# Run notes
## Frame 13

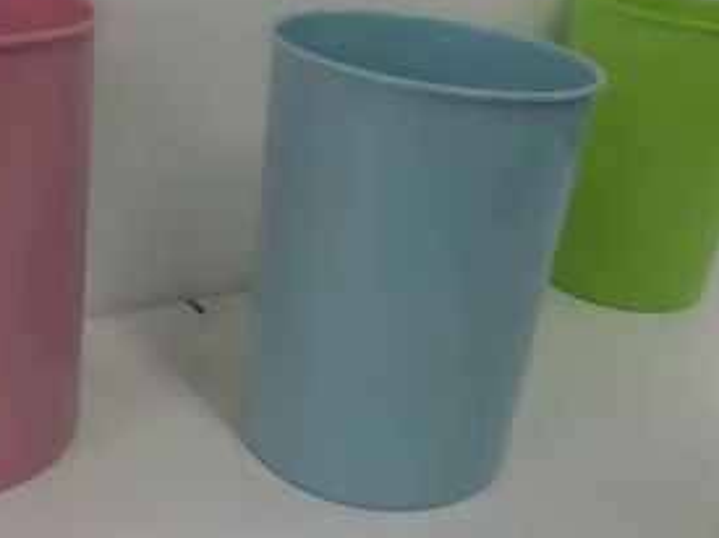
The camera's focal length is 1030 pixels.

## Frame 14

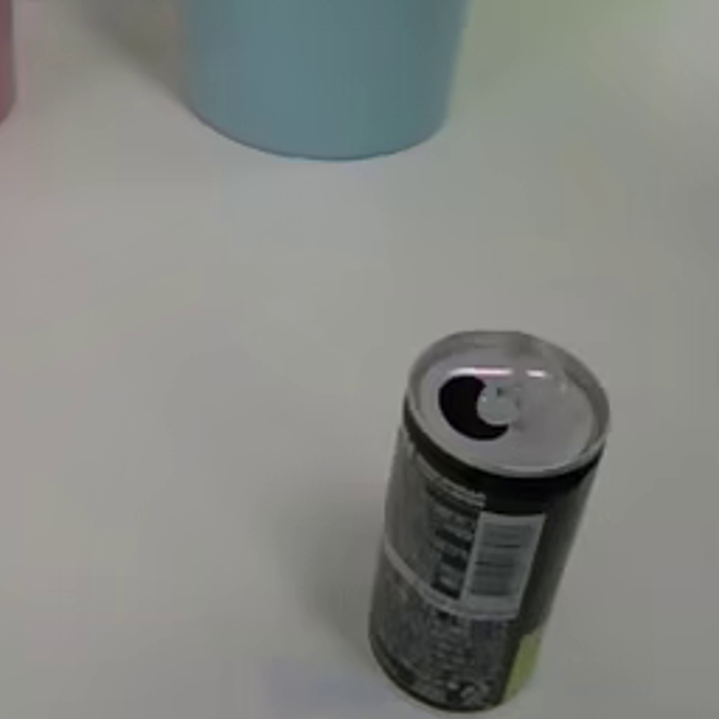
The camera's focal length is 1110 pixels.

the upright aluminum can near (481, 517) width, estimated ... 0.051 m
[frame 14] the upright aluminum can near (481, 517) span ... 0.113 m
